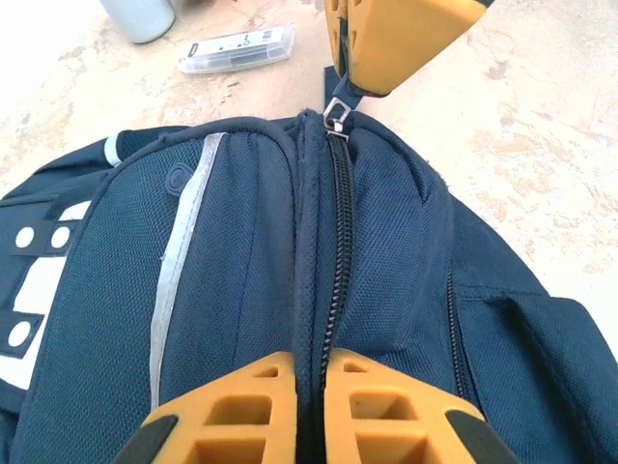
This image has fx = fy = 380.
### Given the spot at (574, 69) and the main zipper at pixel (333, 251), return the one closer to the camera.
The main zipper at pixel (333, 251)

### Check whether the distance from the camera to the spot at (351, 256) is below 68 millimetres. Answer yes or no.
No

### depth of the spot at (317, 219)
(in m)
0.10 metres

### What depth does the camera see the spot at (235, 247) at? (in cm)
14 centimetres

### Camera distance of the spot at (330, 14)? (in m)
0.11 metres

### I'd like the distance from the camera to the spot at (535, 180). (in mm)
263 millimetres

